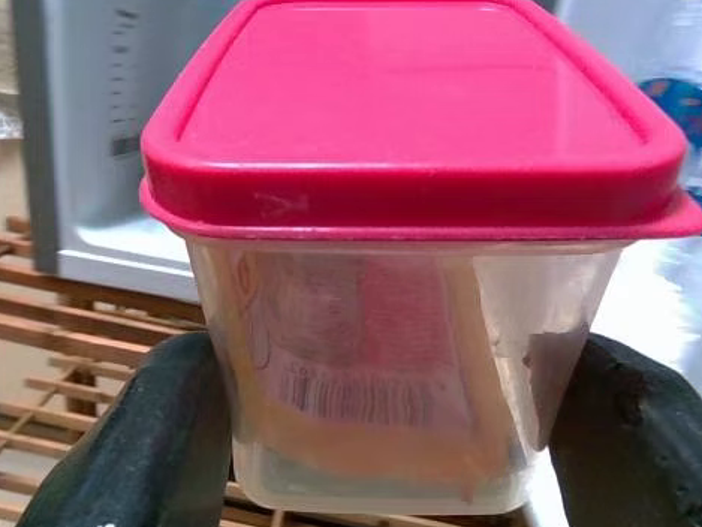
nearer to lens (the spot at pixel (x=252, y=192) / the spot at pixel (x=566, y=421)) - the spot at pixel (x=252, y=192)
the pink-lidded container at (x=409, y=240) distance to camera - 6.5 centimetres
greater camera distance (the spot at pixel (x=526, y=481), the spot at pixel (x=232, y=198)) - the spot at pixel (x=526, y=481)
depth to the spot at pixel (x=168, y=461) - 6.4 centimetres
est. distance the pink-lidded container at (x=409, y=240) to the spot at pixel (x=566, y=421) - 4.9 centimetres
